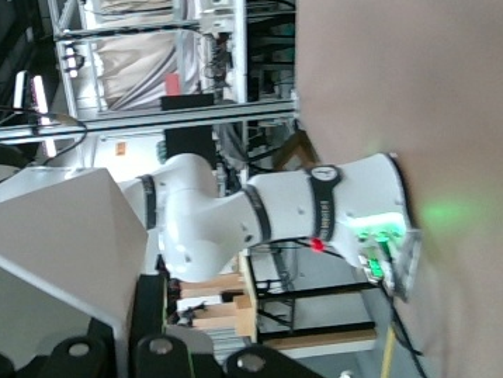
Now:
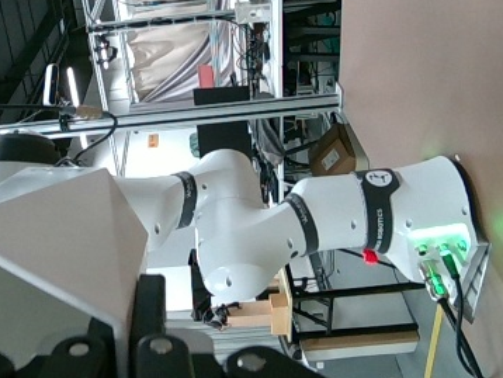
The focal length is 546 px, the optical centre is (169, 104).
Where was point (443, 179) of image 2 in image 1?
[380, 173]
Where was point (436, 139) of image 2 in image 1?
[376, 139]
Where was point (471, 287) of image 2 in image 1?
[405, 270]
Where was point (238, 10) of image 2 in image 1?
[203, 20]
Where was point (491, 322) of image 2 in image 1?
[420, 300]
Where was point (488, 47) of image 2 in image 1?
[415, 55]
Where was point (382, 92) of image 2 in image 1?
[332, 97]
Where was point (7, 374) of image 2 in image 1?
on the gripper
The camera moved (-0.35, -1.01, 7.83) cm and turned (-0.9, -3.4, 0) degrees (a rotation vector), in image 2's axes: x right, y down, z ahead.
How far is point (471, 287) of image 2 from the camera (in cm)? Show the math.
Match in image 1: (405, 270)
Lens distortion: small
With the camera's turn undone = (405, 270) rotated by (0.9, 3.4, 0) degrees = (443, 265)
Disparity in x = 443 - 471 = -28 px
Pixels from centre = 443 - 169 = 274 px
Depth = (focal length × move right - pixels from centre × move ahead) / disparity = (546 × (-0.35) - 274 × 7.83) / (-28) = (-191.1 - 2145.42) / (-28) = -2336.52 / (-28) = 83.4 cm
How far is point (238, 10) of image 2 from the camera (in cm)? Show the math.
Match in image 1: (203, 20)
Lens distortion: small
With the camera's turn undone = (203, 20) rotated by (0.9, 3.4, 0) degrees = (236, 11)
Disparity in x = 236 - 238 = -2 px, too small to triangulate
Estimated depth ≈ 276.4 cm
